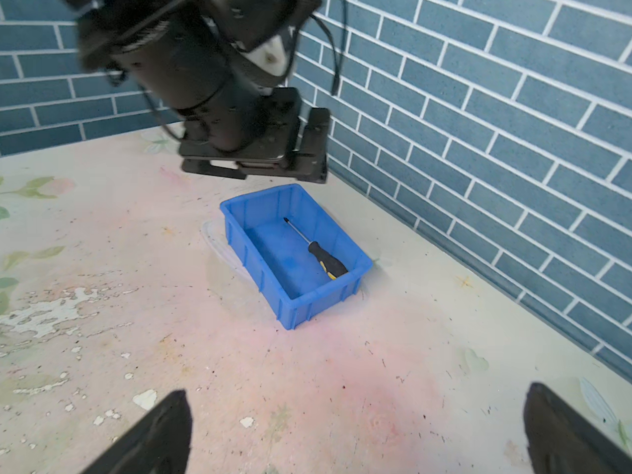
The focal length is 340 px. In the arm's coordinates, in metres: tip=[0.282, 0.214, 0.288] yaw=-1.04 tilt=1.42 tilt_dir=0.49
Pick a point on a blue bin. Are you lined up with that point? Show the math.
Blue bin: at (302, 275)
Spot straight below the gripper: below the image
Offset right in the image ≈ -0.004 m
Offset up in the image ≈ 0.297 m
Image right, in the arm's axes = (cos(yaw), sin(yaw)) = (cos(-1.04), sin(-1.04)) = (0.506, -0.862)
Image up, in the arm's axes = (-sin(yaw), cos(yaw)) = (0.862, 0.506)
Move = offset right × image right + offset up × image up = -0.004 × (0.506, -0.862) + 0.297 × (0.862, 0.506) = (0.254, 0.154) m
Goal = tip + move = (0.282, 0.214) + (0.254, 0.154) = (0.536, 0.368) m
Distance to move = √(0.254² + 0.154²) = 0.297 m
Lined up (within 0.02 m)? 0.297 ≥ 0.02, so no
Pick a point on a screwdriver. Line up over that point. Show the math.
Screwdriver: at (329, 263)
Spot straight below the gripper: below the image
Offset right in the image ≈ 0.030 m
Offset up in the image ≈ 0.305 m
Image right, in the arm's axes = (cos(yaw), sin(yaw)) = (cos(-1.04), sin(-1.04)) = (0.506, -0.862)
Image up, in the arm's axes = (-sin(yaw), cos(yaw)) = (0.862, 0.506)
Move = offset right × image right + offset up × image up = 0.030 × (0.506, -0.862) + 0.305 × (0.862, 0.506) = (0.278, 0.128) m
Goal = tip + move = (0.282, 0.214) + (0.278, 0.128) = (0.560, 0.342) m
Distance to move = √(0.278² + 0.128²) = 0.306 m
Lined up already (within 0.02 m)? 0.306 ≥ 0.02, so no
